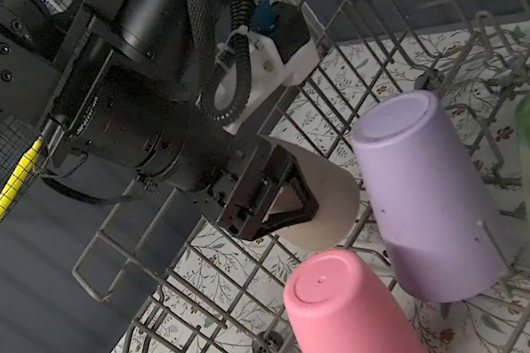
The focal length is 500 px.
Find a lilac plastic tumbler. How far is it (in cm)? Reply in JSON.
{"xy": [432, 202], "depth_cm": 32.5}
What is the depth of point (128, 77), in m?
0.291
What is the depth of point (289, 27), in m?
0.339
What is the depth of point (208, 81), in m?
0.318
